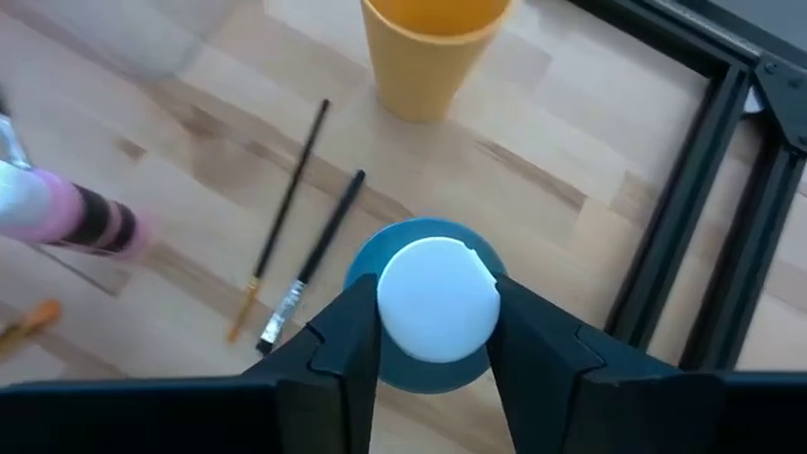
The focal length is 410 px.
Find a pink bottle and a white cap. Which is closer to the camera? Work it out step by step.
Pink bottle: at (54, 213), depth ≈ 18.6 cm
White cap: at (438, 295), depth ≈ 8.9 cm
Depths: 8.9 < 18.6
Closer to the camera: white cap
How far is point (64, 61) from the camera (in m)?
0.282
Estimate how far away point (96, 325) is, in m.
0.247
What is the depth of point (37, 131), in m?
0.270
